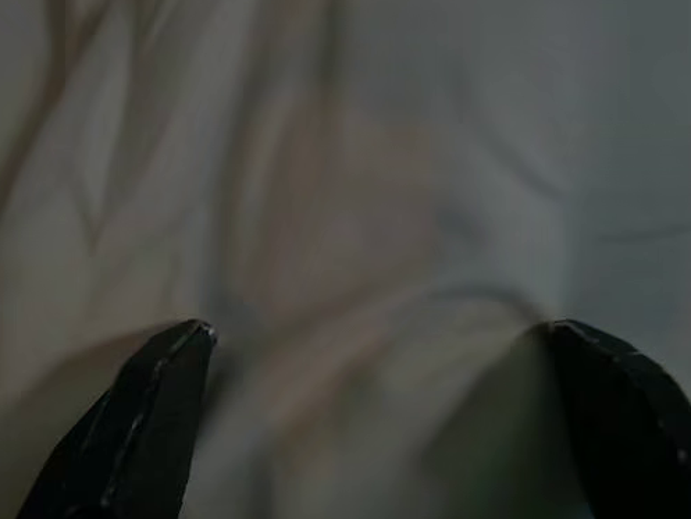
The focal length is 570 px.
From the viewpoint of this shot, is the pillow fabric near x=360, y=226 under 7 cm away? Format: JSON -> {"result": false}
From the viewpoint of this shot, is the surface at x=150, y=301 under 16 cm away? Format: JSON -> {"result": true}
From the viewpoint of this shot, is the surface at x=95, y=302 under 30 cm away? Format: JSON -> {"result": true}
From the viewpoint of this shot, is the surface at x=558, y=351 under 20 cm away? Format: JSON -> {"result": true}
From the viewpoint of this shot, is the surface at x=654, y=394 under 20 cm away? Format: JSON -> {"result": true}
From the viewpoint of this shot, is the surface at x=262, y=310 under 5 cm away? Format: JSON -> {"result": false}
